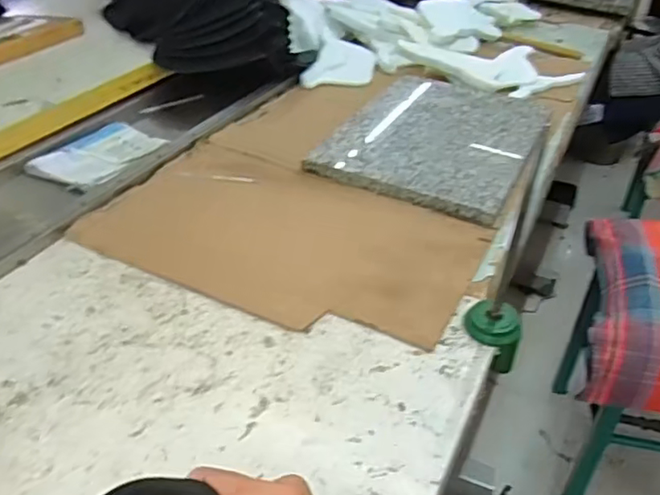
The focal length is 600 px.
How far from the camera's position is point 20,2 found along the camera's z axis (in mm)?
1198

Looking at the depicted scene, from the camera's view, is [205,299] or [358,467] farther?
[205,299]

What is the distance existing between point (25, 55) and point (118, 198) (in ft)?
1.453

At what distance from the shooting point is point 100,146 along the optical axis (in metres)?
0.915

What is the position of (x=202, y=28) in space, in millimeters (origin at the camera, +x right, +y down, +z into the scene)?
(-226, -391, 1083)

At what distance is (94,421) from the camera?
54.5cm

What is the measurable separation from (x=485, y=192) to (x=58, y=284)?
1.766ft

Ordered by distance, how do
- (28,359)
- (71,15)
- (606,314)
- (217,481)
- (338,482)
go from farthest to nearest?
(71,15) > (606,314) > (28,359) > (338,482) > (217,481)

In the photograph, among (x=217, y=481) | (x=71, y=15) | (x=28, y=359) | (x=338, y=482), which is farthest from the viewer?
(x=71, y=15)

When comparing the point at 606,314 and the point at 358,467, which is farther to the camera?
the point at 606,314

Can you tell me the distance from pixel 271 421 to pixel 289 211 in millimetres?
331

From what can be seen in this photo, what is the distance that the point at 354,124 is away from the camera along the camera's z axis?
961mm

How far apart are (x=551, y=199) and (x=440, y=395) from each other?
1.660 m

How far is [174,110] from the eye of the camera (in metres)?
1.057

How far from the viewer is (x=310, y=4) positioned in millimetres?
1295

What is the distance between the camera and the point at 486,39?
134.1cm

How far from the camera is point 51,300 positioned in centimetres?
66.4

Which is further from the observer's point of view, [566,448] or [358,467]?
[566,448]

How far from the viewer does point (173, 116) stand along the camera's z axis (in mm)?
1040

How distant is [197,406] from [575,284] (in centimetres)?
138.7

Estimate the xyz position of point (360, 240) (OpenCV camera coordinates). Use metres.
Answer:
(0.040, -0.009, 0.760)

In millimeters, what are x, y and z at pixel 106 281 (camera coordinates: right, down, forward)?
(-250, 38, 690)

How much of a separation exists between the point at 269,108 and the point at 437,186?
38.3 cm
